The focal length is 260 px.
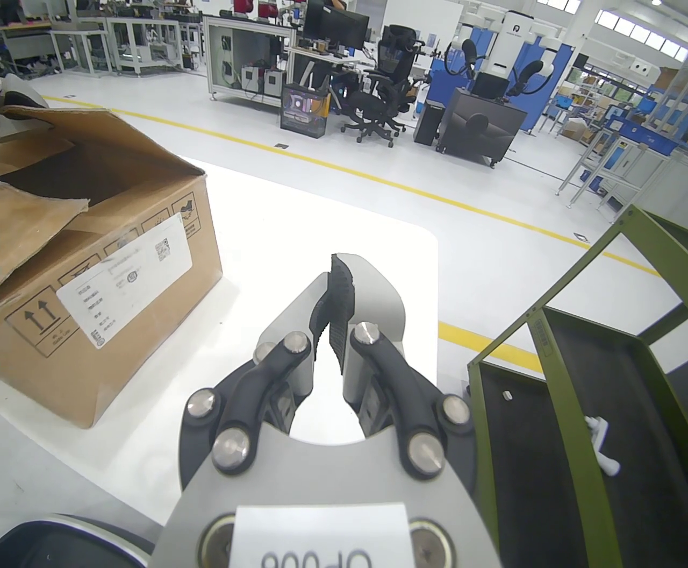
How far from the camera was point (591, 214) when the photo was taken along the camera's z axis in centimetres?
281.5

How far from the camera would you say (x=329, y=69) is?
9.511ft

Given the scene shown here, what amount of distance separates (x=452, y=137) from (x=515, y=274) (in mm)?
2229

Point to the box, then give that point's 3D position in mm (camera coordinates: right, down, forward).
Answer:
(107, 257), at (-191, -16, 212)

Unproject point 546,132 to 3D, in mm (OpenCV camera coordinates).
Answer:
(4997, -3376, 5606)

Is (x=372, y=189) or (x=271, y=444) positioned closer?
(x=271, y=444)

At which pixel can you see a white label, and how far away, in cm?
[123, 274], 23.1 cm

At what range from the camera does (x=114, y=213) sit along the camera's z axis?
8.78 inches

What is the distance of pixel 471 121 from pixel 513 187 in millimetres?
937

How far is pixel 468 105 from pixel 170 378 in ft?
12.531

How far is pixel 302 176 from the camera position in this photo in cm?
213.2

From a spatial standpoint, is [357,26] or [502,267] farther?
[357,26]

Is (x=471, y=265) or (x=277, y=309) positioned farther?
(x=471, y=265)

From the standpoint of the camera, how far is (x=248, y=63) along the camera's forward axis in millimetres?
3133

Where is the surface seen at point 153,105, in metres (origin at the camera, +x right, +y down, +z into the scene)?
(-2.017, -1.925, 2.768)

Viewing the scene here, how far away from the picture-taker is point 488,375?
0.985 metres

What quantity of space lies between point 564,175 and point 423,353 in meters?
4.962

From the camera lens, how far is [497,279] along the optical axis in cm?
168.5

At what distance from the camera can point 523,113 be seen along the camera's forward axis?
2.811m
